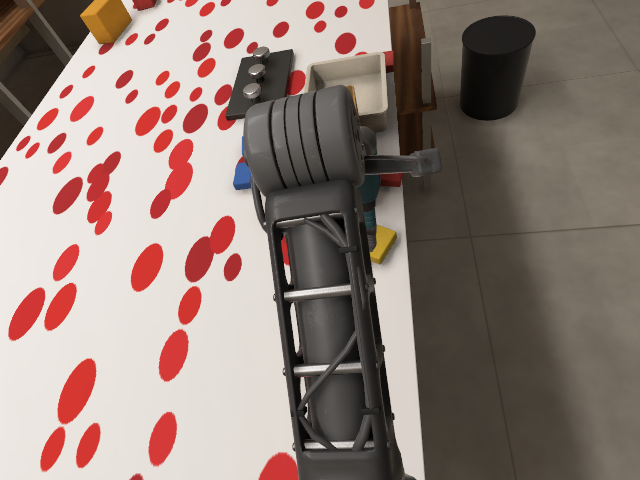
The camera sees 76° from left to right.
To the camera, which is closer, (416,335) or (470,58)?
(416,335)

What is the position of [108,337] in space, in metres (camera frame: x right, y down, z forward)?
(-0.327, 0.151, 0.634)

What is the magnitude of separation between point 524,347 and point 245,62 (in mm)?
1108

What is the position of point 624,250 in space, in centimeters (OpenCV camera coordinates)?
(98.1, 3.4, 132.3)

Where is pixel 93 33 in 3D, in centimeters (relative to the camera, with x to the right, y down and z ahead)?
(-67.5, -61.6, 122.5)

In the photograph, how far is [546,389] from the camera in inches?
45.06

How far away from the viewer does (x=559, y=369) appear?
1.166 meters

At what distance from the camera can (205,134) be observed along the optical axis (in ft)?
2.885

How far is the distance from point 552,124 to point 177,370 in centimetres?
173.5

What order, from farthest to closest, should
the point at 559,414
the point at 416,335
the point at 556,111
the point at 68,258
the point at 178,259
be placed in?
the point at 556,111 > the point at 416,335 > the point at 559,414 > the point at 68,258 > the point at 178,259

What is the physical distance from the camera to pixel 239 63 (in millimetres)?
1017

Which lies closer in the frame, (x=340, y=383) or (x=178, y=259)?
(x=340, y=383)

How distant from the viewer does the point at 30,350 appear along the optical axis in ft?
2.139

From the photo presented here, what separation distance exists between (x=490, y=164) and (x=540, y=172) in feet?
0.596

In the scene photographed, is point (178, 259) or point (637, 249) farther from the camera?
point (637, 249)

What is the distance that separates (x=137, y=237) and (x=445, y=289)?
99.8 cm

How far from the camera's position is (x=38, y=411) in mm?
587

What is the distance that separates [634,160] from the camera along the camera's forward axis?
1.508 metres

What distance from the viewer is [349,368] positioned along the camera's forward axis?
260 mm

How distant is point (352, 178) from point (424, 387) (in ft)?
3.599

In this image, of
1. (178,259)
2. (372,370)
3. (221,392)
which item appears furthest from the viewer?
(178,259)

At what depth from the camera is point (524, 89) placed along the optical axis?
6.044ft

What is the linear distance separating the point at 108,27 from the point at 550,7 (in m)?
2.139
